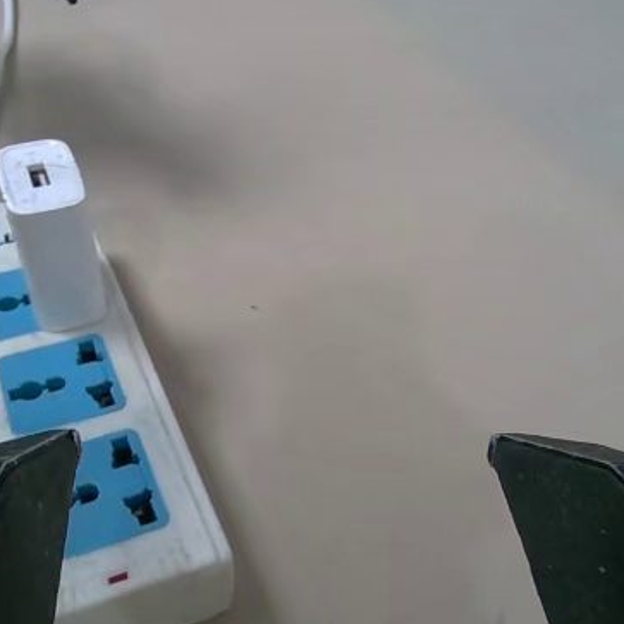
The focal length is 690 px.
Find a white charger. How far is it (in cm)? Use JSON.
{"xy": [40, 179], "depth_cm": 19.6}
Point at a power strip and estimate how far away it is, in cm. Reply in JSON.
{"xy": [146, 571], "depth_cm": 16.2}
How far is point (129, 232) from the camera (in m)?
0.299
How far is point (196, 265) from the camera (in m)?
0.286
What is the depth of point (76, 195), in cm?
19.1
